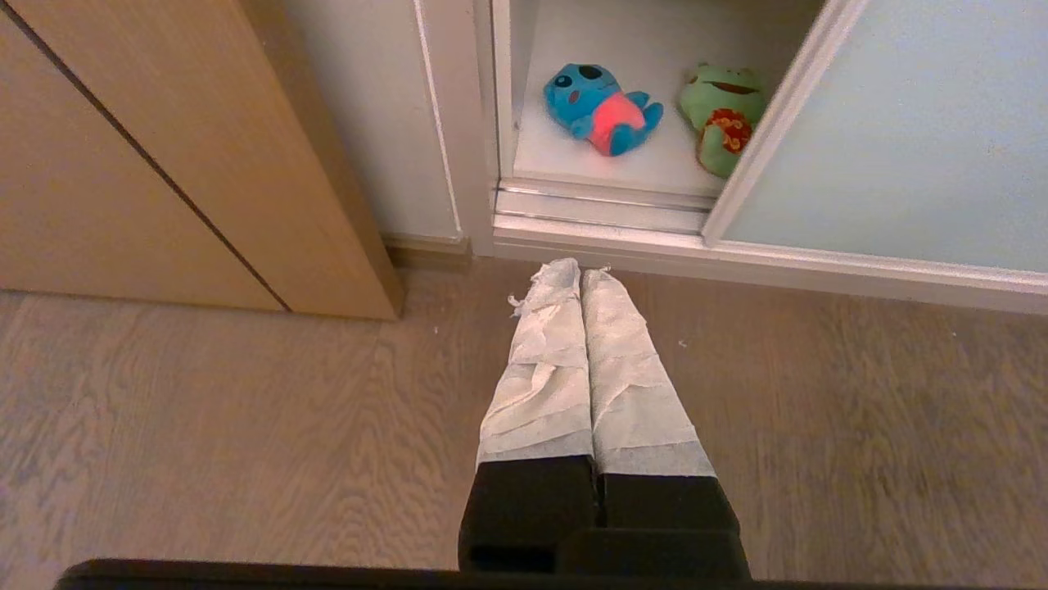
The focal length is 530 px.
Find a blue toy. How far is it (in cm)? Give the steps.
Location: (601, 111)
Edges: (552, 80), (647, 137)
Apparent span = sqrt((647 - 552)**2 + (137 - 80)**2) = 111 px
Actual span ~ 16.8 cm
Distance = focal length * actual span / apparent span = 530 * 16.8 / 111 = 80.2 cm
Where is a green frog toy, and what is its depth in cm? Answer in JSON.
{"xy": [722, 115], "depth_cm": 78.5}
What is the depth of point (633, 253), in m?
0.809
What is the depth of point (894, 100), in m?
0.516
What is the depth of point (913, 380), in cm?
77.7
